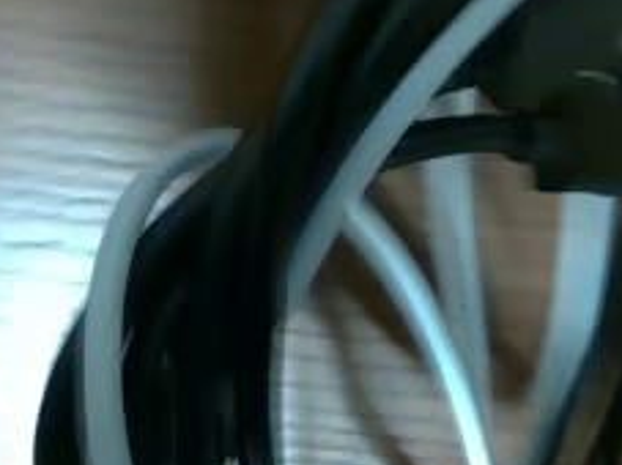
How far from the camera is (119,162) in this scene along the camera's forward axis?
144 mm

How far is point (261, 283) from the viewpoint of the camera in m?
0.113

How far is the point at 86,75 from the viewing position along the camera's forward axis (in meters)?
0.140

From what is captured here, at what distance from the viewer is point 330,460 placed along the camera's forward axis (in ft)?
0.533

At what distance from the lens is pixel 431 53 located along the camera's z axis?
117 millimetres

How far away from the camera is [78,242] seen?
148 millimetres

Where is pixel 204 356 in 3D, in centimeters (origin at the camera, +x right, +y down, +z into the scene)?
(-1.3, 1.5, 10.9)

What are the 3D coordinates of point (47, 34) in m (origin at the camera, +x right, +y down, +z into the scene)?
(-0.039, -0.030, 0.138)

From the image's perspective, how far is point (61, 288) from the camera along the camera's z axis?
15.0cm

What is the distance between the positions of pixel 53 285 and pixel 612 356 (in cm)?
9.9

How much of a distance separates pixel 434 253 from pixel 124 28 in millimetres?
61

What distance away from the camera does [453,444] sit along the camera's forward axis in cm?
16.2

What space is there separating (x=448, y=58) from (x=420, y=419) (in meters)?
0.072

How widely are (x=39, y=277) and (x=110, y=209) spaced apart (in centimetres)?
1.7

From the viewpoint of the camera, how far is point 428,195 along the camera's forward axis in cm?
14.8

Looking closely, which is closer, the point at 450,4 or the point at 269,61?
the point at 450,4

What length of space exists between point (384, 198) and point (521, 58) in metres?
0.036

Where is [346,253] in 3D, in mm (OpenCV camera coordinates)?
(6, 4, 150)

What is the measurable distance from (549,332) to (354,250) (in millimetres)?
39
